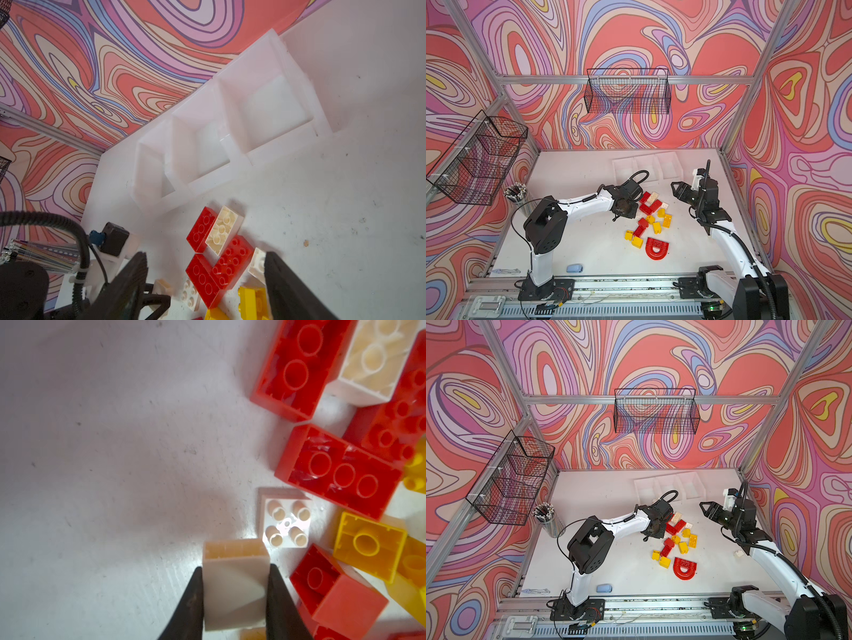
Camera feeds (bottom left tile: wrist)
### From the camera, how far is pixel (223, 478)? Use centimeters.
11.7 cm

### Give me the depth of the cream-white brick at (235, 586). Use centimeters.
8.3 cm

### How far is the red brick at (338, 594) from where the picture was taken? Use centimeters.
9.8 cm

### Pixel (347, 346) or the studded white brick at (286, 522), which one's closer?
Pixel (347, 346)

